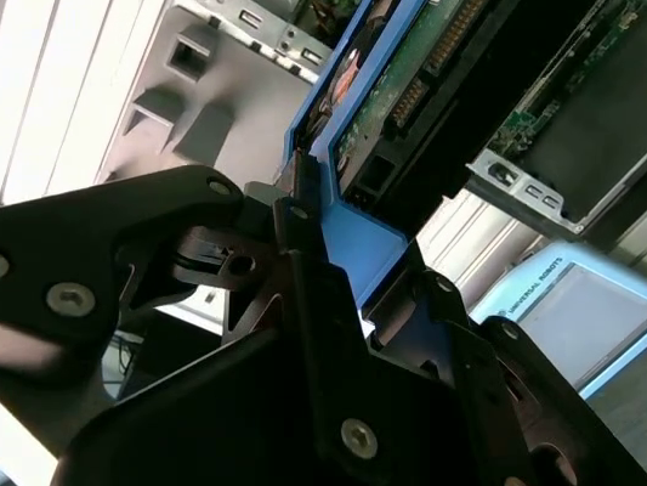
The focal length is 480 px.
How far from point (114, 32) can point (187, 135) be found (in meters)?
0.139

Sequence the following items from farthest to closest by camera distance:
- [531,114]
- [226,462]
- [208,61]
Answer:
[531,114] > [208,61] > [226,462]

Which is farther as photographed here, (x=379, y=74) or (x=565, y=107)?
(x=565, y=107)

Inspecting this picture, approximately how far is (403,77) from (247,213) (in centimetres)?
5.7

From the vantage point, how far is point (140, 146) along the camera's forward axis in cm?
45.2

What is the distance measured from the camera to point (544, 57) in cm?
11.5

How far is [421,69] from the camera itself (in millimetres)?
122

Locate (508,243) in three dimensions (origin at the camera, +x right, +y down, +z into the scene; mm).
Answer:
(202, 1, 531)

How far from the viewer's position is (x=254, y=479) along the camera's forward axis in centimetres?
6.1

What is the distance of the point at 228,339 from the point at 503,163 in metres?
0.246

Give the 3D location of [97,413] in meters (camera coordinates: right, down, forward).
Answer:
(-0.032, 0.024, 0.066)

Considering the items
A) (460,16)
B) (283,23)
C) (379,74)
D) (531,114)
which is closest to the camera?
(460,16)

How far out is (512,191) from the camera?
0.309 m

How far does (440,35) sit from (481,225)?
16.70 inches

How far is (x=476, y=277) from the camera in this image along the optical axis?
0.553 meters

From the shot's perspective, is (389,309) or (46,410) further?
(389,309)

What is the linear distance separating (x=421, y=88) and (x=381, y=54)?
0.034 meters

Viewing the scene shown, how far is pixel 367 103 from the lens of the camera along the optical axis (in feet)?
0.498

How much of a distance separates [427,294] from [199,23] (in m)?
0.368

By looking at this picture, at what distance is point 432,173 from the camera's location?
0.429 ft

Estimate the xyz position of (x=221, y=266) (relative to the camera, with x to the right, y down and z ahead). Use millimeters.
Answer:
(-23, 5, 107)

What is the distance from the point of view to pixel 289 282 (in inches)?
3.57

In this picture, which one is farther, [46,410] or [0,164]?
[0,164]
